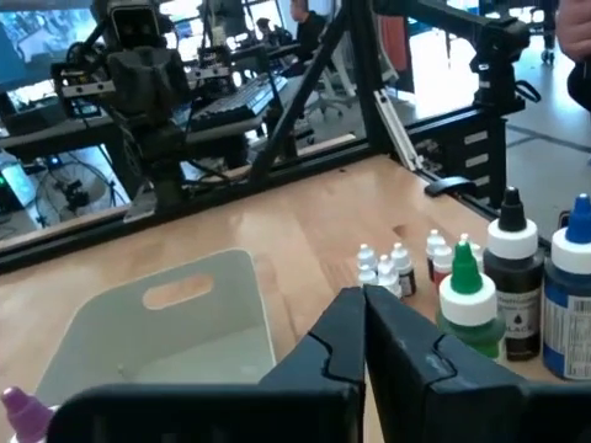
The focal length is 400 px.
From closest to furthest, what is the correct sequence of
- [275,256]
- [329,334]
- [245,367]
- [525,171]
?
[329,334]
[245,367]
[275,256]
[525,171]

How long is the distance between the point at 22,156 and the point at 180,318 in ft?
3.562

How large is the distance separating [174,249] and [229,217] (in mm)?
99

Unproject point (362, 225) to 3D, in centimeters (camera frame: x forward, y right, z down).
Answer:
(48.4, 8.3, 0.5)

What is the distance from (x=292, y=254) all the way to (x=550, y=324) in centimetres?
28.9

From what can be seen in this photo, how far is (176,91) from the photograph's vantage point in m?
0.436

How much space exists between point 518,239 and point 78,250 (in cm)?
65.3

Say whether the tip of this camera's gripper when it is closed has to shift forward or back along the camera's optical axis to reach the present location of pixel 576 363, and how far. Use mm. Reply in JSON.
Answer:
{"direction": "forward", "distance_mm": 114}

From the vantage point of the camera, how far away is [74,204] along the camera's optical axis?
11.182 ft

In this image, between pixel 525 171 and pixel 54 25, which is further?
pixel 525 171

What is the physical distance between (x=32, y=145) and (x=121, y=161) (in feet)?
0.915

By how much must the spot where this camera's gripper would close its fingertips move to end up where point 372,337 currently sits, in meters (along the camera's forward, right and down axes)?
(-0.021, 0.000, 0.006)

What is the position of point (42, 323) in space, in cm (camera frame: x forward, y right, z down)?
(48.1, -29.4, 11.9)

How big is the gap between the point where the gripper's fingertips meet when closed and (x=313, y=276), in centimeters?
30.7

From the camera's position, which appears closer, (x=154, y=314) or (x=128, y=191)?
(x=154, y=314)

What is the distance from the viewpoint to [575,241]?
0.651 feet

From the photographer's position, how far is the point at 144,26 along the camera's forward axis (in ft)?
1.471

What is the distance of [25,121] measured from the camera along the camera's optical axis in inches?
44.87

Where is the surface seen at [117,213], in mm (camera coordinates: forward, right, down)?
(724, -312, -14)

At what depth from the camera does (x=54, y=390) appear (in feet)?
0.823

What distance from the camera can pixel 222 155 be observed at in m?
0.951

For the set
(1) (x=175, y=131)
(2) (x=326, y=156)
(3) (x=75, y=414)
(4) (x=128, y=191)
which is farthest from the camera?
(4) (x=128, y=191)

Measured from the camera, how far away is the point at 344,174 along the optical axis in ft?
2.175

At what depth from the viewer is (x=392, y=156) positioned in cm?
67.6

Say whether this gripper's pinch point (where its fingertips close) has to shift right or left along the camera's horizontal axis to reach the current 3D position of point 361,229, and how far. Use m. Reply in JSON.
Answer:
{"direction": "right", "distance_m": 0.062}

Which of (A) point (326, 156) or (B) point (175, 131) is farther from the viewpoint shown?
(A) point (326, 156)

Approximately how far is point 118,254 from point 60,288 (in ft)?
0.288
